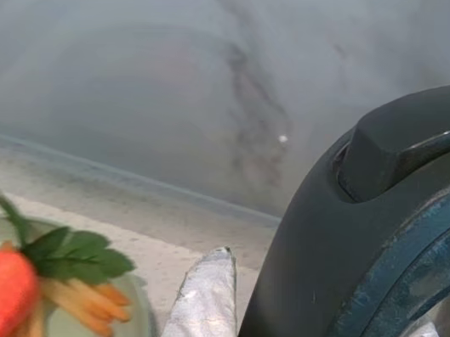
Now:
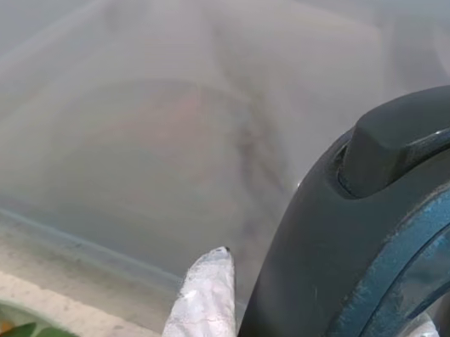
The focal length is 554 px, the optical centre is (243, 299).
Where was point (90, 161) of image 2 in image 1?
[102, 88]
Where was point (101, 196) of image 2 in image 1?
[112, 120]
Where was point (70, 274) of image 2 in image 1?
[87, 195]
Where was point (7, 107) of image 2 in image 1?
[26, 44]
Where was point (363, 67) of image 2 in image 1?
out of view
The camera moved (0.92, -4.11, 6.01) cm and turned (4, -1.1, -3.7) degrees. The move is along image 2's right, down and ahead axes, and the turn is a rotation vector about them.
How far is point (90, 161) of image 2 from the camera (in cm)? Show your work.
In image 1: (102, 88)
Lens distortion: small
Corrected for the turn = (102, 88) rotated by (-4, 1.1, 3.7) degrees = (129, 124)
Disparity in x = 129 - 90 = 39 px
Pixels from centre = 129 - 243 = -114 px
Depth = (focal length * move right - pixels from centre * move ahead) / disparity = (554 * 0.92 - (-114) * 6.01) / 39 = (509.68 - (-685.14)) / 39 = 1194.82 / 39 = 30.6 cm
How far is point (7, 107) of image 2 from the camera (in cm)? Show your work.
In image 1: (26, 44)
Lens distortion: too large to triangulate
Depth by eye: about 30.7 cm
